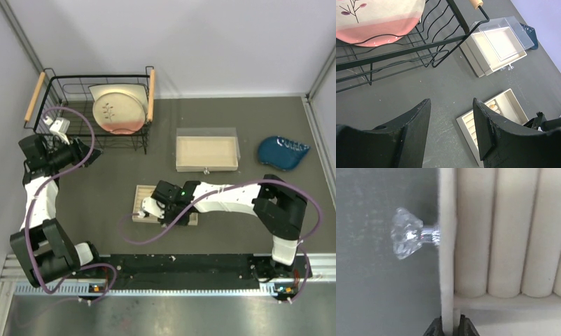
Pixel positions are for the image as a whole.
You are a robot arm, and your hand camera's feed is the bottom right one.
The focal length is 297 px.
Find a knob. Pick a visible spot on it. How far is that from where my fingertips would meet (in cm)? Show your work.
Where the fingertips would meet: pixel (452, 325), depth ~ 14.9 cm
Knob: pixel (407, 237), depth ~ 12.9 cm
Forward = object depth - fingertip depth = 12.9 - 14.9 = -2.0 cm
Right of the fingertips ~ -1.9 cm
Down from the fingertips ~ -4.1 cm
Total distance = sqrt(forward**2 + right**2 + down**2) = sqrt((-2.0)**2 + (-1.9)**2 + (-4.1)**2) = 4.9 cm
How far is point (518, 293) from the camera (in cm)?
13.4
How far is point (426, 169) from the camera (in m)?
0.12
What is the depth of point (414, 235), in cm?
12.8
